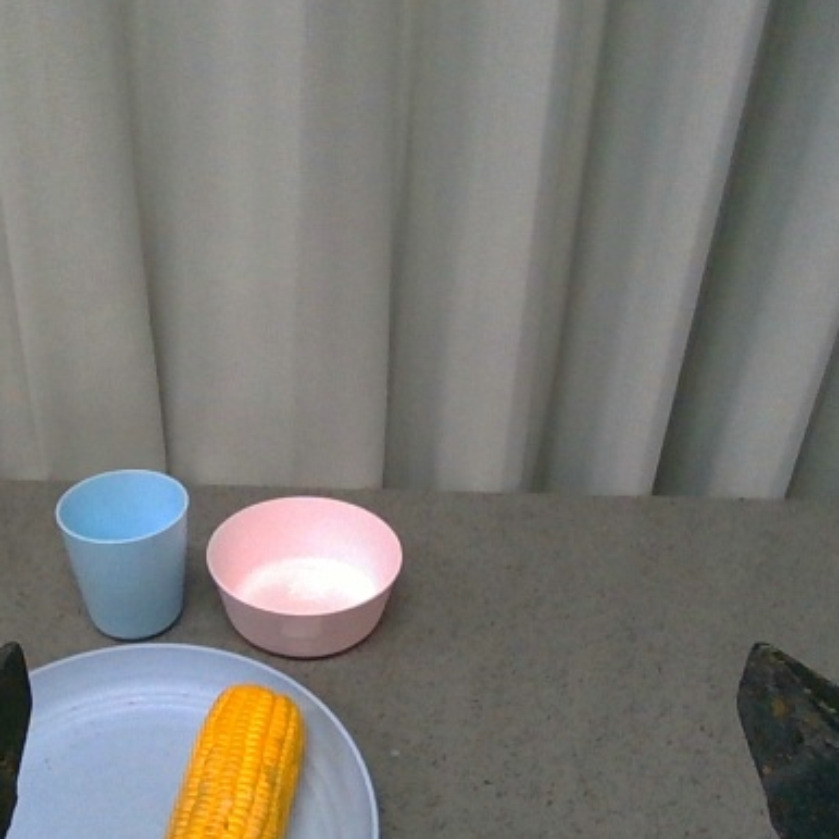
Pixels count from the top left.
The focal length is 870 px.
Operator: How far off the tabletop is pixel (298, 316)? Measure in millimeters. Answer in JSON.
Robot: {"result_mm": 148}
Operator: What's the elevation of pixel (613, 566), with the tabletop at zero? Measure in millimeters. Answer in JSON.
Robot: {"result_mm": 0}
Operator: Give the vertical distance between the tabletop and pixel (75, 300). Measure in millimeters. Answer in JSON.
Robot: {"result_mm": 160}
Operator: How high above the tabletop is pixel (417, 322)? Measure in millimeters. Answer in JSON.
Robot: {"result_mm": 129}
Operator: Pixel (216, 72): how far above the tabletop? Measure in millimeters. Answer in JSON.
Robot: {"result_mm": 305}
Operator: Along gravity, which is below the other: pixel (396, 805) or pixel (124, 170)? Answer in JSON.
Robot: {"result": "pixel (396, 805)"}
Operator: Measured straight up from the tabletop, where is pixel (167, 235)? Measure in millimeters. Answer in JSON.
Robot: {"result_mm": 198}
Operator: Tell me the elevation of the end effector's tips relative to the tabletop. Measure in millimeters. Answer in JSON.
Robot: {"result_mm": 291}
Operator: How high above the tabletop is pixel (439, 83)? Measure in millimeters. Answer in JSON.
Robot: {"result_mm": 296}
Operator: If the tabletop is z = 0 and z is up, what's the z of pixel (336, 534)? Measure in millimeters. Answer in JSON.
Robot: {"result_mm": 27}
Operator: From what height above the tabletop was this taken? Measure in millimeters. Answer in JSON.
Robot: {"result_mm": 362}
